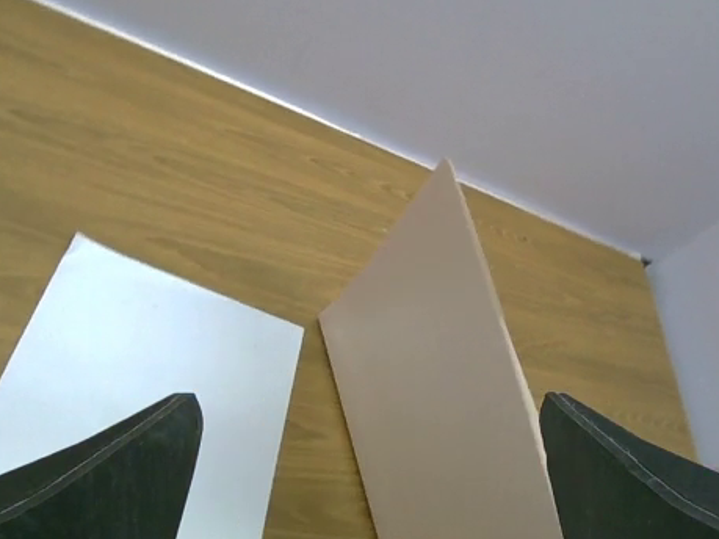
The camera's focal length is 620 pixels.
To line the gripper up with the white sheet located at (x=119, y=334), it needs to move 8.3 in left.
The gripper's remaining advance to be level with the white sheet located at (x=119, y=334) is 9.0 in.
